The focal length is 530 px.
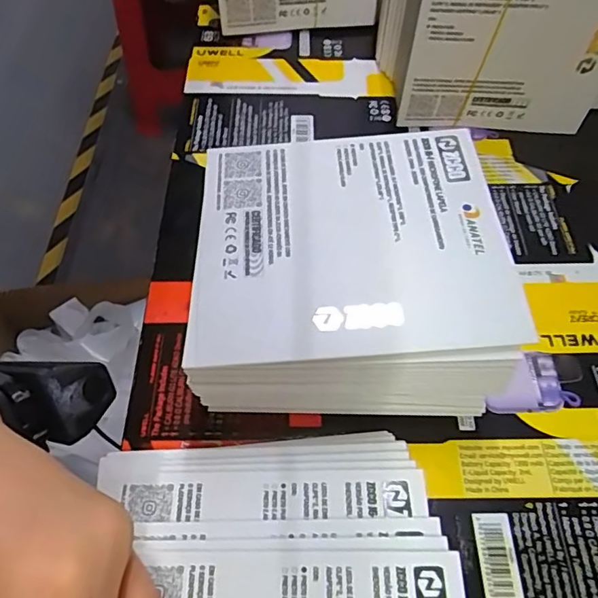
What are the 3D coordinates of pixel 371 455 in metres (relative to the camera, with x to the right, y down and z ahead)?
(0.029, 0.062, 0.211)

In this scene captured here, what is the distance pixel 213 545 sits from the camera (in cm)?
19.0

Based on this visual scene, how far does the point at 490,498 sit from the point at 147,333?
6.65 inches

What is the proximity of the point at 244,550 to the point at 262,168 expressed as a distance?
0.155 metres

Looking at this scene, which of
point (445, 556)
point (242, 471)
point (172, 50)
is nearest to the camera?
point (445, 556)

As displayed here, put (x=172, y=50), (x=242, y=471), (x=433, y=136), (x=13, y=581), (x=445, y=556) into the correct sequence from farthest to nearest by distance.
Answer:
(x=172, y=50)
(x=433, y=136)
(x=242, y=471)
(x=445, y=556)
(x=13, y=581)

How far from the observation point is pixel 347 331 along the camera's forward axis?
0.192 metres

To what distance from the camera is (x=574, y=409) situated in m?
0.235

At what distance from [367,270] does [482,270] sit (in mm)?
43

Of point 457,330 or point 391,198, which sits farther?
point 391,198

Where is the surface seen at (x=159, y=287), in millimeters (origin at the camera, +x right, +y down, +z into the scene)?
(-71, -6, 272)

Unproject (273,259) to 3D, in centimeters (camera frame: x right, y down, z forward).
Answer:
(-1.0, -1.6, 21.0)

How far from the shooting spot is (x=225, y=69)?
37.4cm

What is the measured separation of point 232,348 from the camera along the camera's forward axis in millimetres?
192

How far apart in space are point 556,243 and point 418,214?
0.373ft

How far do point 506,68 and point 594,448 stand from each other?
0.205 m

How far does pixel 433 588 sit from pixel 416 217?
0.448 feet

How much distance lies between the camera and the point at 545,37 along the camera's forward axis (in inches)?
11.02

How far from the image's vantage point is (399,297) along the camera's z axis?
19.7 centimetres

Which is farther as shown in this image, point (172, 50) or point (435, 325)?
point (172, 50)

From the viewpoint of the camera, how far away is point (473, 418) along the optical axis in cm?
23.3

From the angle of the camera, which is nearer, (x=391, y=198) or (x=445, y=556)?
(x=445, y=556)

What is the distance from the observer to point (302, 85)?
0.361 meters
